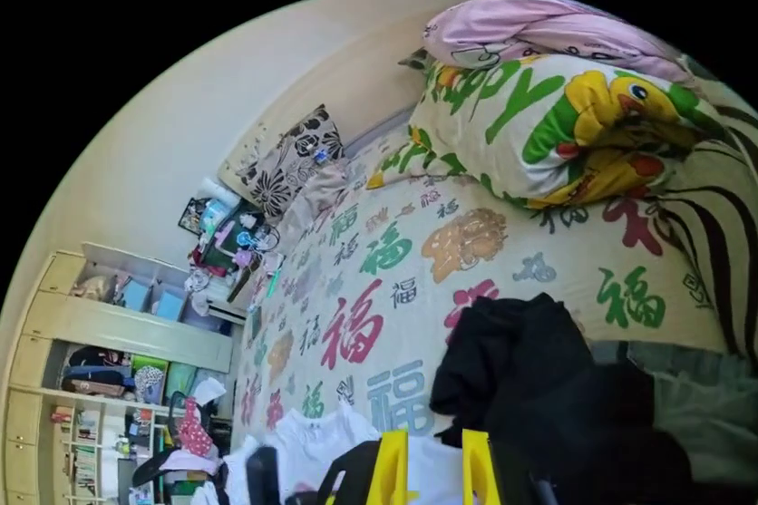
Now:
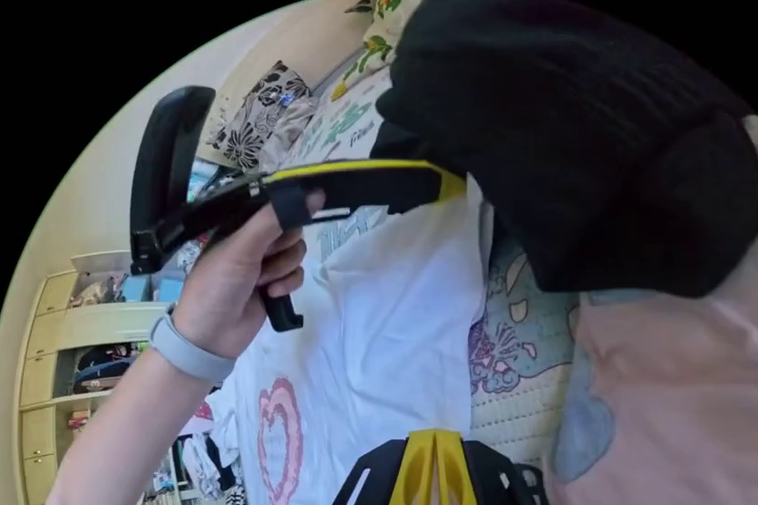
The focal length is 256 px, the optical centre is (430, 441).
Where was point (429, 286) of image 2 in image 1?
[451, 490]
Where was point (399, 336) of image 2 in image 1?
out of view
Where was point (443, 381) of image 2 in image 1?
out of view
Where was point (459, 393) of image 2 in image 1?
out of view
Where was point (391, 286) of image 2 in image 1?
[429, 478]
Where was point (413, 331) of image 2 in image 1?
out of view
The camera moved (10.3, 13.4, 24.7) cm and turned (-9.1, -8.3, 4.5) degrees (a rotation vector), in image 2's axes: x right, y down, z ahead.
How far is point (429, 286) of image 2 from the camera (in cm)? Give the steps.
Match in image 1: (451, 490)
Lens distortion: too large to triangulate
Depth ≈ 18.2 cm
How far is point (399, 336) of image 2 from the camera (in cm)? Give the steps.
Match in image 1: out of view, so can't triangulate
Depth ≈ 21.1 cm
